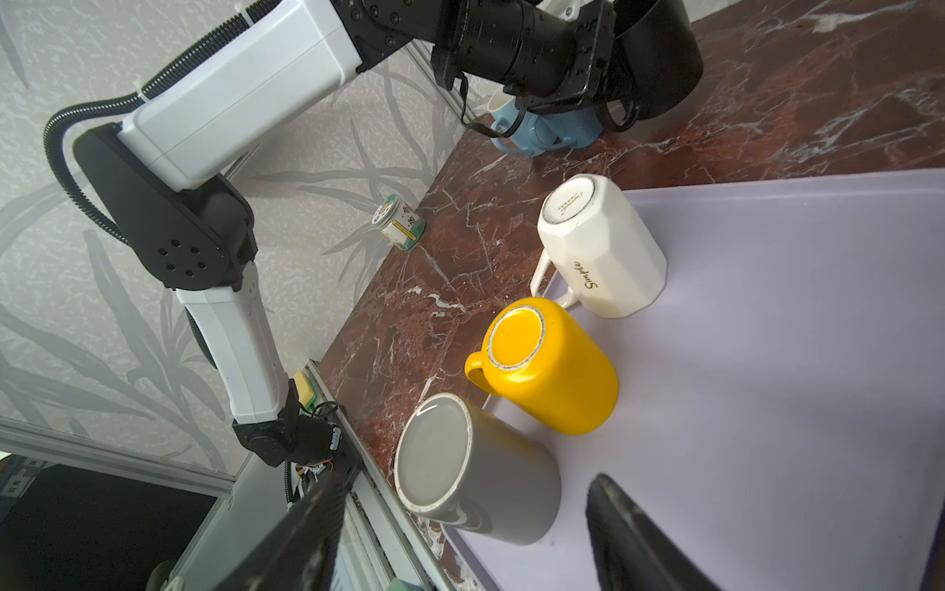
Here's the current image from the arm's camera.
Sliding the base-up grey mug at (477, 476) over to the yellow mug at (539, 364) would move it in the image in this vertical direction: up.
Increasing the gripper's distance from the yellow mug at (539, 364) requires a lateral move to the left.
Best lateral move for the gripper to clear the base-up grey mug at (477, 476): left.
